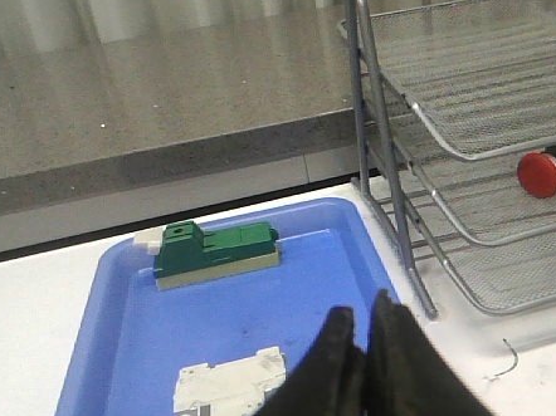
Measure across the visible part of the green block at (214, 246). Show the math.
True size ~ 11.6 cm
Endpoints: (155, 258), (277, 234)
Apparent size = sqrt((277 - 155)**2 + (258 - 234)**2) = 124 px
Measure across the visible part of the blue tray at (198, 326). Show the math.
True size ~ 28.8 cm
Endpoints: (58, 407), (365, 232)
Apparent size = sqrt((365 - 58)**2 + (407 - 232)**2) = 353 px
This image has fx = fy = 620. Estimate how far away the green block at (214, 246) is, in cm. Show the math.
Distance = focal length * true size / apparent size = 620 * 11.6 / 124 = 58.0 cm
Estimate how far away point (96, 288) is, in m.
0.565
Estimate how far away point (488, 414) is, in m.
0.080
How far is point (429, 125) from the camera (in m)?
0.445
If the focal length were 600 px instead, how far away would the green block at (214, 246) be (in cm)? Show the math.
Distance = focal length * true size / apparent size = 600 * 11.6 / 124 = 56.1 cm
